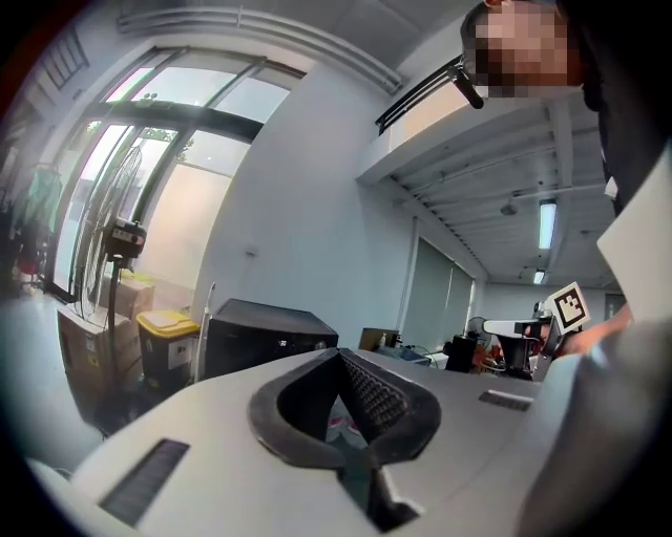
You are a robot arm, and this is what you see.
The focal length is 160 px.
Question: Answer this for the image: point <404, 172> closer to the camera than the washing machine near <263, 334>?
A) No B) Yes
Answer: A)

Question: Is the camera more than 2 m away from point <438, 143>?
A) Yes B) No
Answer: B)

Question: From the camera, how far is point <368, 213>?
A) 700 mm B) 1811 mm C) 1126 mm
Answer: B)

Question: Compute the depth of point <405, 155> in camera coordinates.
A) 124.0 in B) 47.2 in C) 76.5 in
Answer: B)

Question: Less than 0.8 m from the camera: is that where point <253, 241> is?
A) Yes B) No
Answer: B)

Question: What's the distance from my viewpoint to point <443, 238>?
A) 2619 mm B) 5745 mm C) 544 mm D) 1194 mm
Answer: A)

